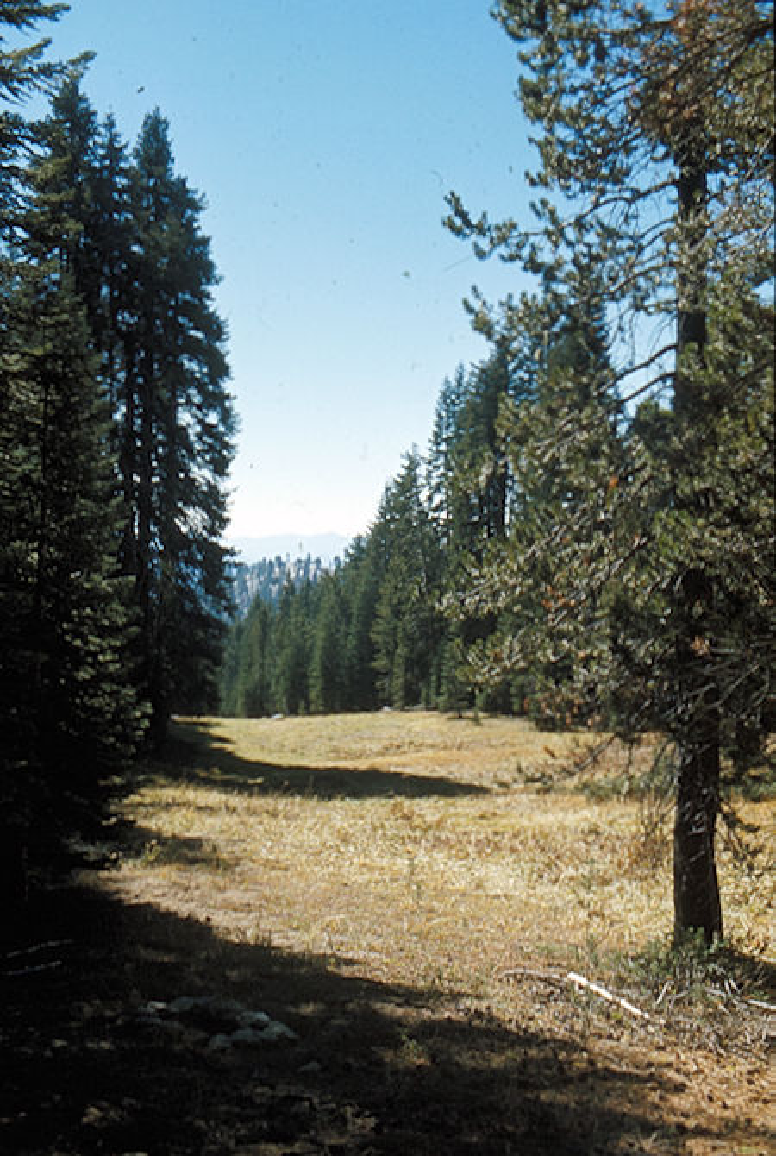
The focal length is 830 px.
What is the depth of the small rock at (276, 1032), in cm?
635.9
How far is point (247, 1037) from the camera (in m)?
6.168
